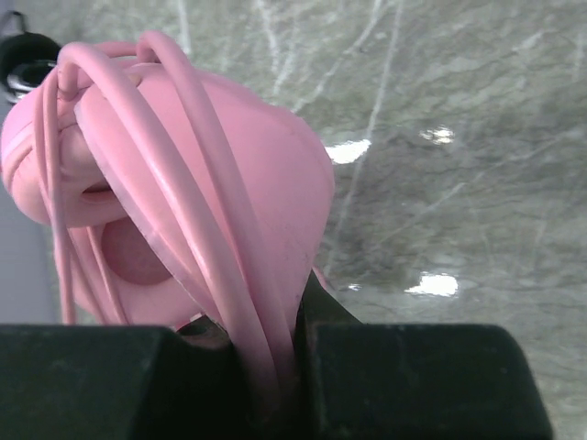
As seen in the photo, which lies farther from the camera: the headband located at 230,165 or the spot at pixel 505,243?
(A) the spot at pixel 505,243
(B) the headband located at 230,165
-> A
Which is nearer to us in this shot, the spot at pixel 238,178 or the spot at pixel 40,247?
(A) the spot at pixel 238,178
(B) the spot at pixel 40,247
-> A
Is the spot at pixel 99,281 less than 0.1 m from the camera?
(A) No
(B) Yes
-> A
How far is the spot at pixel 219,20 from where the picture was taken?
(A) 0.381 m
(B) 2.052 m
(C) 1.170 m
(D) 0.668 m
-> A
